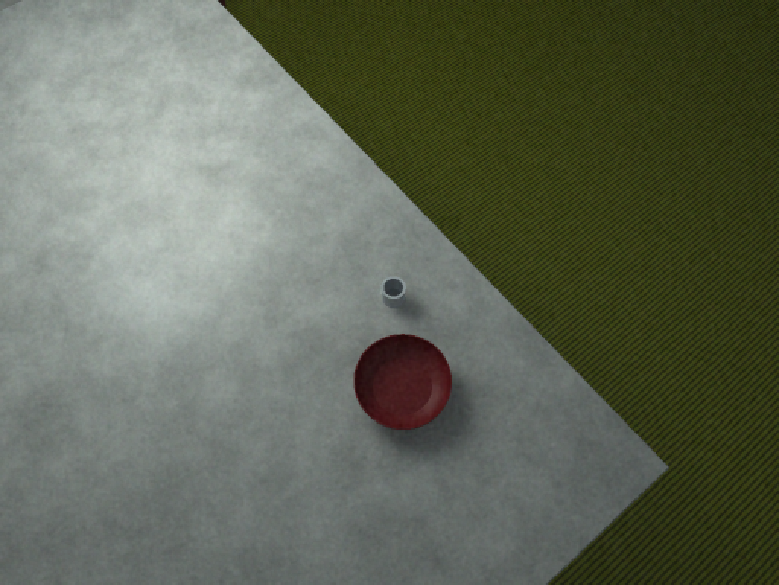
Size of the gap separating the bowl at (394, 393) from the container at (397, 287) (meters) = 0.054
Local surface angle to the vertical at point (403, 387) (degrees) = 90
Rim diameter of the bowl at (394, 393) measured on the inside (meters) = 0.128
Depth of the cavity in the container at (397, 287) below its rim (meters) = 0.031
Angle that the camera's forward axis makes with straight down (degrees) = 26
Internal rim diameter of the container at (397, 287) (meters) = 0.028
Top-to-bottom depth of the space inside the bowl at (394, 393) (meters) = 0.028
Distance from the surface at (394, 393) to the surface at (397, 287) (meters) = 0.159
